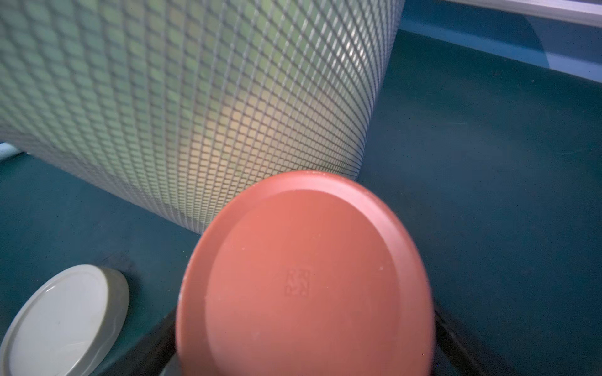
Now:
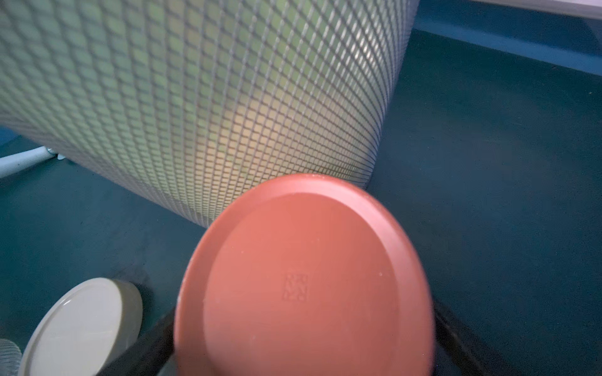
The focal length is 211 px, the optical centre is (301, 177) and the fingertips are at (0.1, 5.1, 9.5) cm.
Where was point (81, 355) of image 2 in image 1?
[67, 338]
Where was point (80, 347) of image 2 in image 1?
[64, 330]
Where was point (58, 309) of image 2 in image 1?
[41, 295]
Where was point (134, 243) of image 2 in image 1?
[117, 232]
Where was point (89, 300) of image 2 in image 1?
[74, 286]
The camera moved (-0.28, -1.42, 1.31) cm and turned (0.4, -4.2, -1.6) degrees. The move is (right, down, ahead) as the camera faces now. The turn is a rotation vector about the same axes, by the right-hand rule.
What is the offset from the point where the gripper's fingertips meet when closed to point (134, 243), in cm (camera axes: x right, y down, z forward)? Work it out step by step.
Match in image 1: (117, 232)
Lens distortion: small
Without the rotation = (117, 232) rotated by (-0.4, 4.2, 1.6) degrees = (141, 226)
Shift in y = 226 − 243 = -17 px
Pixels from centre = 226 − 177 = 49 px
Depth = (focal length × move down − pixels from centre × move ahead) ÷ shift = (211 × (-1.42) − 49 × 1.31) ÷ (-17) = (-299.62 − 64.19) ÷ (-17) = -363.81 ÷ (-17) = 21.4 cm
Right of the camera ≈ -16.9 cm
Down from the camera ≈ 6.3 cm
From the fingertips = (right, down, depth) − fingertips = (-16.9, 6.3, 21.4) − (0.1, 5.1, 9.5) = (-17.0, 1.2, 11.9) cm
Between the fingers? no
